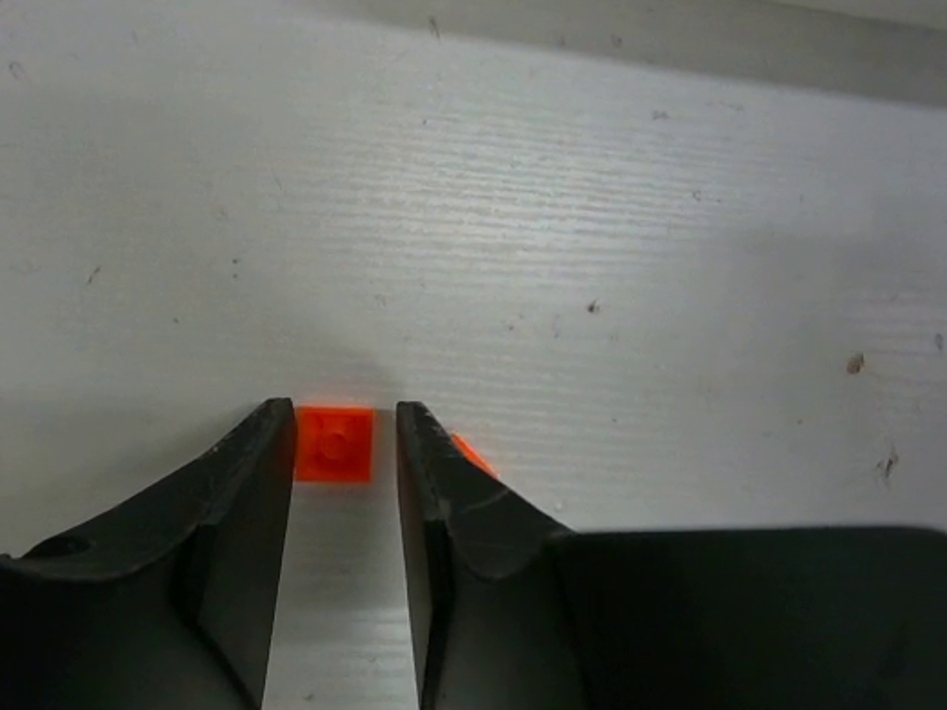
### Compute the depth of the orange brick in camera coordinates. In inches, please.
6.0

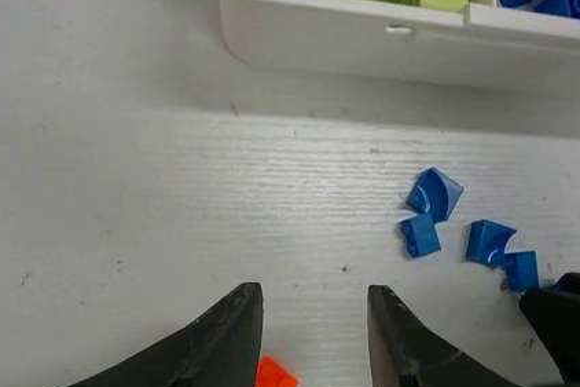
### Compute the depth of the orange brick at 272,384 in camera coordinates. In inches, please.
7.6

